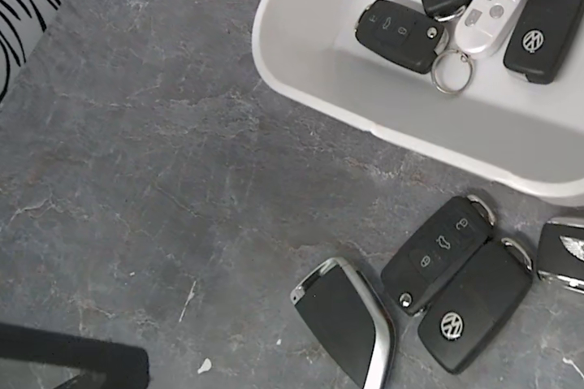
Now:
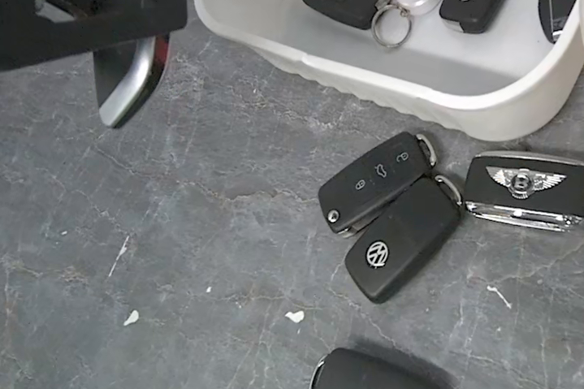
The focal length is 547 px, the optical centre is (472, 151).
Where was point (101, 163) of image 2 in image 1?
[162, 203]
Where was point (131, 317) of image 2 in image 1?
[205, 366]
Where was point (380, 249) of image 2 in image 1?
[454, 320]
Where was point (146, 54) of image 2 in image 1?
moved
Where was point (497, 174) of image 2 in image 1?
[572, 245]
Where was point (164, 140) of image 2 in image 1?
[223, 182]
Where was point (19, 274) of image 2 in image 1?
[91, 313]
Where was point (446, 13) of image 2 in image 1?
[510, 63]
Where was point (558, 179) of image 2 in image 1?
out of view
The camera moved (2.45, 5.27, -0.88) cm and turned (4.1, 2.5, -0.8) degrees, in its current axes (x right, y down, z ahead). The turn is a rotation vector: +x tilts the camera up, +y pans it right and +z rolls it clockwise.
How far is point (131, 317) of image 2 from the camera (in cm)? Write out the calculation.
In image 1: (205, 366)
Lens distortion: small, but non-square pixels can throw off triangulation
Depth by eye ≈ 33.7 cm
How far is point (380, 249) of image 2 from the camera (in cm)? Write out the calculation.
In image 1: (454, 320)
Lens distortion: small, but non-square pixels can throw off triangulation
Depth by eye ≈ 28.2 cm
